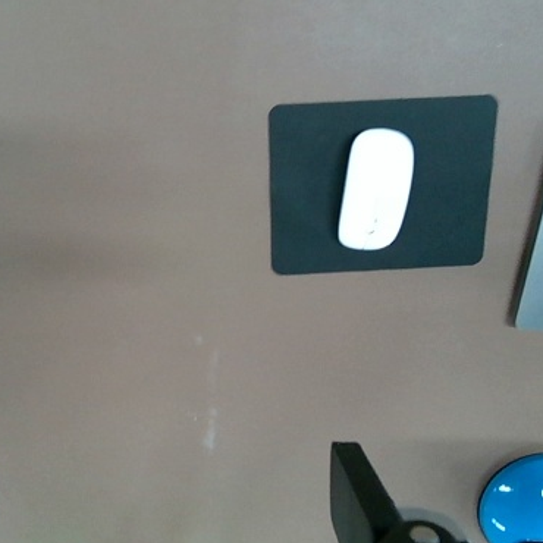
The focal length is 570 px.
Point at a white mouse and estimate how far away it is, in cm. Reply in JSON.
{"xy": [380, 166], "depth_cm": 50.6}
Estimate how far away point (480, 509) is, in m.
0.642
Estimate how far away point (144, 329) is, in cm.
57.3
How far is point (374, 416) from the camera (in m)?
0.611
